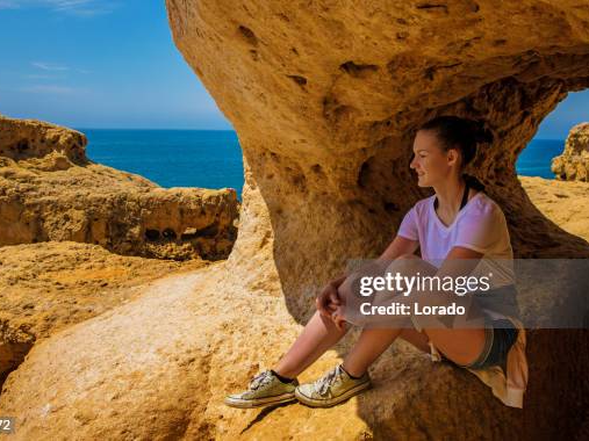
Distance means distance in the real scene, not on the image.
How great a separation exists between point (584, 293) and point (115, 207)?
5.30 metres

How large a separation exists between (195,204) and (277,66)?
14.2ft

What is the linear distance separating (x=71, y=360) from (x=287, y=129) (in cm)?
196

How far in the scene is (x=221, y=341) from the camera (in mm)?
3375

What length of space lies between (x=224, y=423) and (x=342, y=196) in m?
1.49

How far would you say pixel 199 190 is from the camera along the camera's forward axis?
23.4 ft

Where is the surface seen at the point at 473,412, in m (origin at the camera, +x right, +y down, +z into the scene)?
(0.75, 0.80, 2.44)

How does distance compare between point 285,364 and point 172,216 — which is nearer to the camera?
point 285,364

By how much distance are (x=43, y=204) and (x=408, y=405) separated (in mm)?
5793

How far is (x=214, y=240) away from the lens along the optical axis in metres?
7.12

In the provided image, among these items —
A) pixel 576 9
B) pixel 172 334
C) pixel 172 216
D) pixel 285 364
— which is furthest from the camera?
pixel 172 216

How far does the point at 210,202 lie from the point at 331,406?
4.83m

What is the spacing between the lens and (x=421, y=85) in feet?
9.33

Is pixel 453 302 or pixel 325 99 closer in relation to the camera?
pixel 453 302

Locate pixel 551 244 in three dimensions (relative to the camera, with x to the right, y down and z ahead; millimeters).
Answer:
(1600, 148, 3665)

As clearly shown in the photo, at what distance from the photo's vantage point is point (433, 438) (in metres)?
2.40

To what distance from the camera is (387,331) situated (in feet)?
7.55

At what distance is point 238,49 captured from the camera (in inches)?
114

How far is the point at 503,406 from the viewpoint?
253 cm

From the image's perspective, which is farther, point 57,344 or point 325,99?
point 57,344

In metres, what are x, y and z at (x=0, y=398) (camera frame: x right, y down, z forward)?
(-2.04, 1.24, 3.99)

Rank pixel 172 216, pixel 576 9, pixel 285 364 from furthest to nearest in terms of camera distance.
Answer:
1. pixel 172 216
2. pixel 285 364
3. pixel 576 9

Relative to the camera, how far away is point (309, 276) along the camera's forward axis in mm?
3614
